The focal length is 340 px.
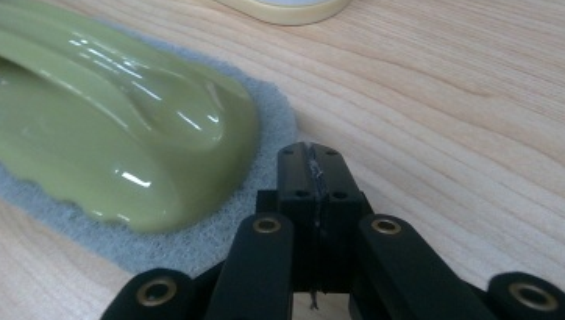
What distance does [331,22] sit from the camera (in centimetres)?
16.3

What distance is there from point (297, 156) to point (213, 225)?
0.031m

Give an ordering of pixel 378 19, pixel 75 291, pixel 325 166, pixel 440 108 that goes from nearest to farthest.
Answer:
pixel 325 166, pixel 75 291, pixel 440 108, pixel 378 19

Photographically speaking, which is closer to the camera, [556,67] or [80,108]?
[80,108]

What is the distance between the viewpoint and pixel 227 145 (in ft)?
0.311

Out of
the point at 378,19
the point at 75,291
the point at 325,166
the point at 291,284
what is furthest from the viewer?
the point at 378,19

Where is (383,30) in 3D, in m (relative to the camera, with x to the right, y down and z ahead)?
(0.047, -0.061, 0.160)

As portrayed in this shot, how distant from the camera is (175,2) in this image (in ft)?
0.580

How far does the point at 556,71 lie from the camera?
145 mm

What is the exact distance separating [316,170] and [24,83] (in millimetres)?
89

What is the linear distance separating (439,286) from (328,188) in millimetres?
32

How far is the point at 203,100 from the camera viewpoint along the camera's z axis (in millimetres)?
94

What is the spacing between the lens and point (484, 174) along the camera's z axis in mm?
125

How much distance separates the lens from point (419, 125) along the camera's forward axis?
0.443 ft

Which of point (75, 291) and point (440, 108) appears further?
point (440, 108)

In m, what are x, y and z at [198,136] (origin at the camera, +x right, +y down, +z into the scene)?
(-0.023, -0.006, 0.092)

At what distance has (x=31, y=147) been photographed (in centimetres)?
9.5

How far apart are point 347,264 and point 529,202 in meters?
0.083

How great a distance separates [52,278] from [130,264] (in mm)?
43

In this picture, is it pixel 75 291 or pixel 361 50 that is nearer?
pixel 75 291

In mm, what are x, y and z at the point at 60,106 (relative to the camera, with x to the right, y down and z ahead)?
(-63, -15, 94)

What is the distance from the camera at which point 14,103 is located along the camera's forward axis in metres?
0.096

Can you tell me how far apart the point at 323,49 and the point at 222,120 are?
81 mm
